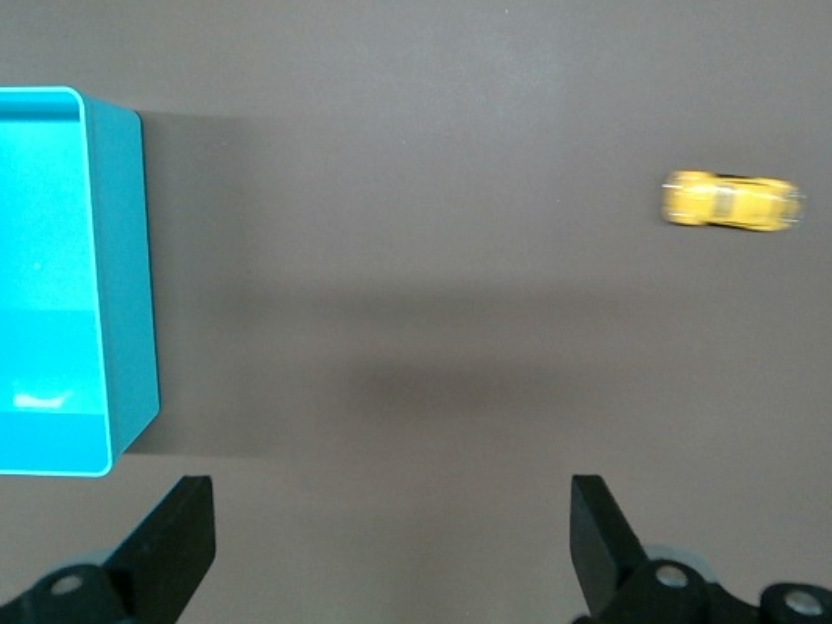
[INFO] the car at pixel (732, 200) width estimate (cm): 4.4
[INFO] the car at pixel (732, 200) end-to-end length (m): 0.127
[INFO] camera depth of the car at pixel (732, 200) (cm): 52.8
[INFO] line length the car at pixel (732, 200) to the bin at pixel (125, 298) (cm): 53.9
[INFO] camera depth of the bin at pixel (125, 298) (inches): 20.8
